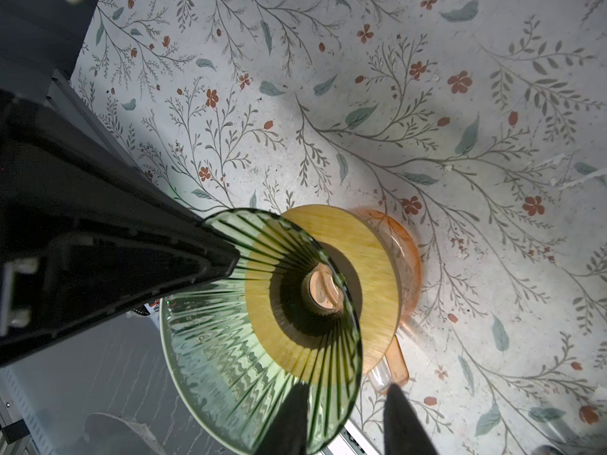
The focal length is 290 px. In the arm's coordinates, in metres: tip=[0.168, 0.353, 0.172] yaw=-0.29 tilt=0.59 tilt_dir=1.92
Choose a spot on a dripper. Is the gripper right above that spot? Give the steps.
Dripper: at (240, 341)
Where the gripper would land: (351, 387)
Error right in the picture ≈ -0.074 m
Error up in the picture ≈ -0.001 m
Picture right, in the arm's axes = (cos(yaw), sin(yaw)) = (cos(-0.29), sin(-0.29)) = (0.958, -0.286)
Picture up, in the arm's axes = (-sin(yaw), cos(yaw)) = (0.286, 0.958)
Move = error right × picture right + error up × picture up = -0.074 × (0.958, -0.286) + (-0.001) × (0.286, 0.958) = (-0.071, 0.020) m
Goal = tip + move = (0.168, 0.353) + (-0.071, 0.020) = (0.097, 0.373) m
Distance to move = √((-0.071)² + 0.020²) = 0.074 m
Lined up (within 0.02 m)? 0.074 ≥ 0.02, so no
